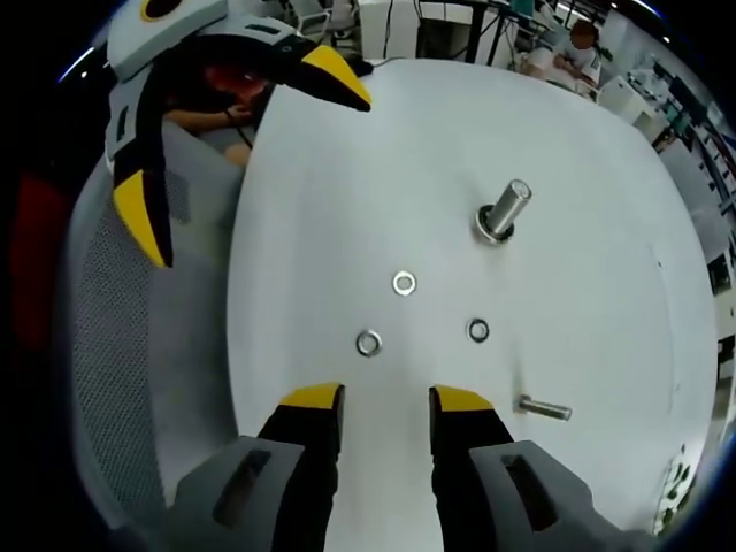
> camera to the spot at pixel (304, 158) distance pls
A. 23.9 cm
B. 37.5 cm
A. 23.9 cm
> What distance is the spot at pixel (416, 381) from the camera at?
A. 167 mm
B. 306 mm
A. 167 mm
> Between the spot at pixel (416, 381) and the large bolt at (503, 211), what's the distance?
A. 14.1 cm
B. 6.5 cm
A. 14.1 cm
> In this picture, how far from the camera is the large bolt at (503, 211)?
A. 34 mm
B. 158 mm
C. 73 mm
B. 158 mm
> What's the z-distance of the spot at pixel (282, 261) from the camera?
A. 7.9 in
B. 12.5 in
A. 7.9 in
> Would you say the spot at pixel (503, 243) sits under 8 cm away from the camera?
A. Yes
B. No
B. No
